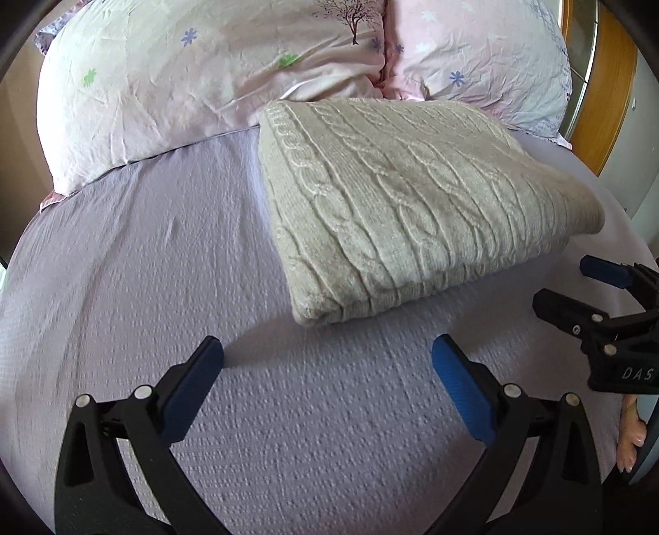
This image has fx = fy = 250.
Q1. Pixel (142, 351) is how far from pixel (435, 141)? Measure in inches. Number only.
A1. 7.8

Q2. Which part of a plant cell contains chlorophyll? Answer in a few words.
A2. The chloroplasts

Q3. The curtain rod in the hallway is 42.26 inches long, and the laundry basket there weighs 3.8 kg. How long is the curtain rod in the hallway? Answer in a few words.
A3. 42.26 inches

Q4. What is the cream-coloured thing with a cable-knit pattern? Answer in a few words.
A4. A folded knitted item

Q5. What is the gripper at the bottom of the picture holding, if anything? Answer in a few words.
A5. Nothing, it's empty

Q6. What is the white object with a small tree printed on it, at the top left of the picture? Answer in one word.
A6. Pillow

